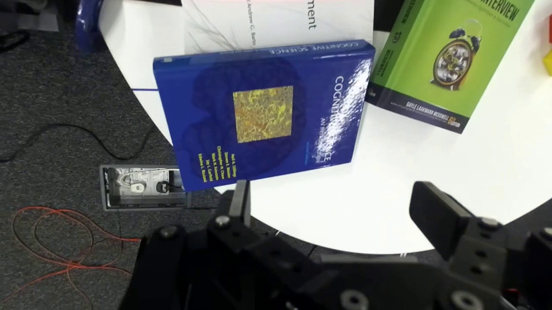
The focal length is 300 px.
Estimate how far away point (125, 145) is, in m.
1.109
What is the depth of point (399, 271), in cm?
8.4
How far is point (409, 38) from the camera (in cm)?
40.0
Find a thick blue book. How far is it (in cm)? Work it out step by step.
Pixel: (263, 104)
Endpoints: (168, 124), (362, 107)
Size in pixels = √((362 − 168)² + (124 − 107)²) = 195 px
True size ≈ 25.4 cm
Distance = focal length × true size / size in pixels = 300 × 25.4 / 195 = 39.1 cm
